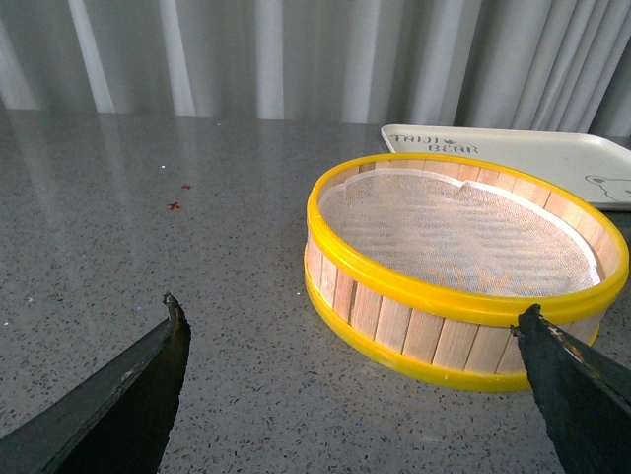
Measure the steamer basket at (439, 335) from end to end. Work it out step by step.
Physical span ≈ 17.9 cm
Edges: (307, 236), (607, 307)
Span in the image = √((607 − 307)² + (307 − 236)²) = 308 px
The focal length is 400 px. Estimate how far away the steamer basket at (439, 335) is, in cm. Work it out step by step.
Distance from the camera = focal length × physical span ÷ span in the image = 400 × 17.9 ÷ 308 = 23.2 cm
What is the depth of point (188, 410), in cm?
21.0
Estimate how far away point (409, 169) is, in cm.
37.9
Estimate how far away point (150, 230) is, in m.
0.369
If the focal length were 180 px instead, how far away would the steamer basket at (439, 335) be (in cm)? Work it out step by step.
Distance from the camera = focal length × physical span ÷ span in the image = 180 × 17.9 ÷ 308 = 10.5 cm
